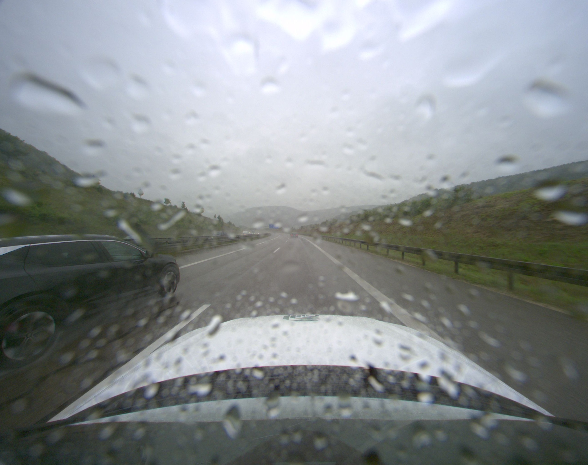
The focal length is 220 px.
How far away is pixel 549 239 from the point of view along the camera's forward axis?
8947mm

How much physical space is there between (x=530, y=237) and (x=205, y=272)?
14.1m

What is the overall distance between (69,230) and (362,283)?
44.6m

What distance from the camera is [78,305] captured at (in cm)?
311

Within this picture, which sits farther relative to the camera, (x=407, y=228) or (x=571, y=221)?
(x=407, y=228)

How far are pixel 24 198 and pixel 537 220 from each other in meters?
56.8

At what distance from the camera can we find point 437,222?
18710mm

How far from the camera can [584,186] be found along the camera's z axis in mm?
10849

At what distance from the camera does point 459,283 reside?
620cm

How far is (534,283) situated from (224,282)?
31.7 feet

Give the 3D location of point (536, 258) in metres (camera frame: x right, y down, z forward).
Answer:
(9.01, 1.03, 8.33)

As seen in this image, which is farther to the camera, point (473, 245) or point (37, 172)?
point (37, 172)

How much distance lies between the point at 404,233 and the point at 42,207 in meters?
48.6

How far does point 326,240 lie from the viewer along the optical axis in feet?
129

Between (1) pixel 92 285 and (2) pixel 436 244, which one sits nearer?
(1) pixel 92 285

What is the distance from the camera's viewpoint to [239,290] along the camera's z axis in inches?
228

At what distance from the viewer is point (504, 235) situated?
11.1 metres

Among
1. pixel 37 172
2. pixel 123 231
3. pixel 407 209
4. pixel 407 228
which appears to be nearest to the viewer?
pixel 407 228

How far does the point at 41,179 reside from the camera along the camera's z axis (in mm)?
46943

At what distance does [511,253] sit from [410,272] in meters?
5.33

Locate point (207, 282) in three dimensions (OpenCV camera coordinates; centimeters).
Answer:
(-288, 160, 697)

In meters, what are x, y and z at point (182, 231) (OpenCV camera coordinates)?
(-34.93, -0.06, 66.41)

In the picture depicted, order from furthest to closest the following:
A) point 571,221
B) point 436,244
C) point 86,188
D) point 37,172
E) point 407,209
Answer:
1. point 86,188
2. point 37,172
3. point 407,209
4. point 436,244
5. point 571,221
